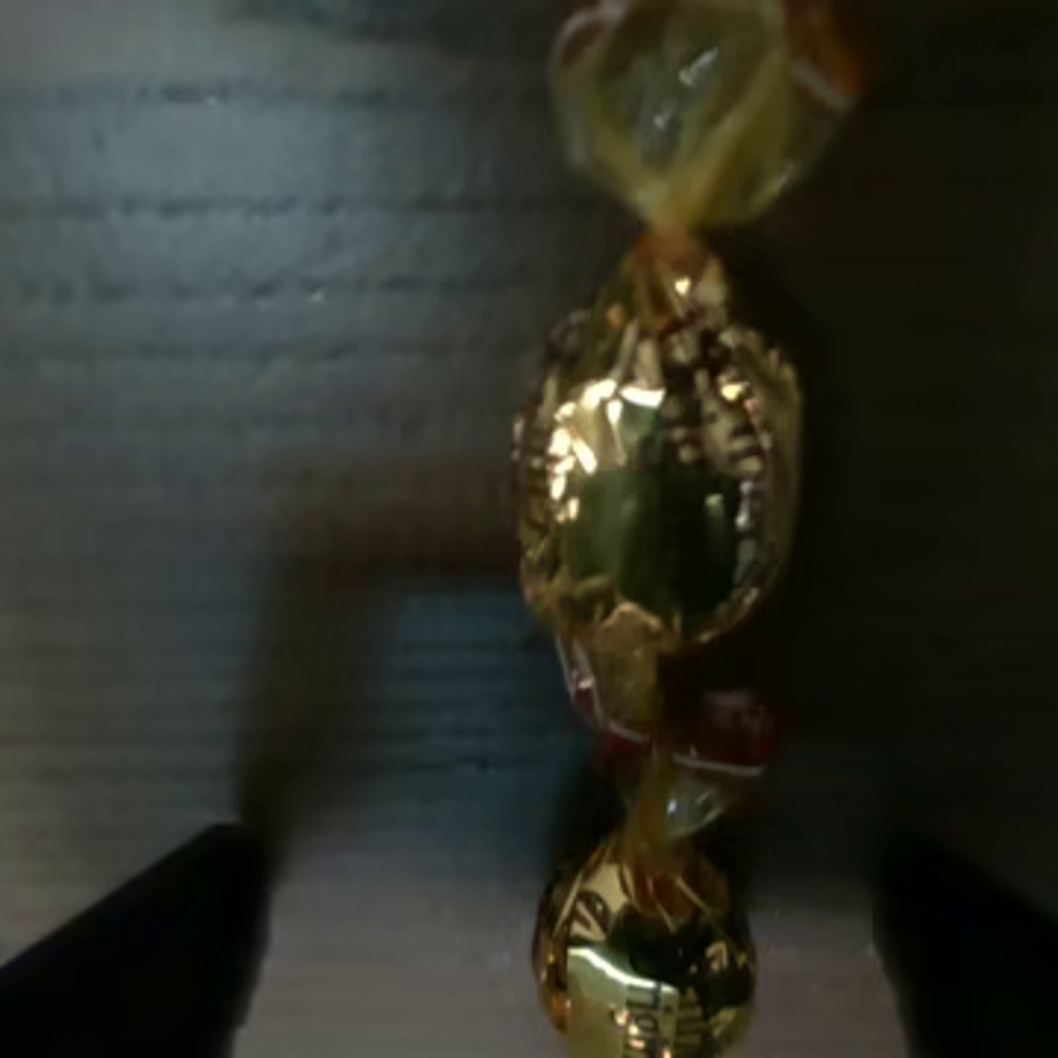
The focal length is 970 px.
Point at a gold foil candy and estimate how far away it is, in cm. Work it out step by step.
Position in the image: (703, 86)
Edge pixels: (559, 114), (844, 114)
Size in the image = 844 - 559 = 285 px
Actual size ~ 2.0 cm
Depth = focal length * actual size / size in the image = 970 * 2.0 / 285 = 6.8 cm
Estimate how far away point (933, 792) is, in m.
0.09
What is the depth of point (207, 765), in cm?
9.4
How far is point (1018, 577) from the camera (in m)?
0.08
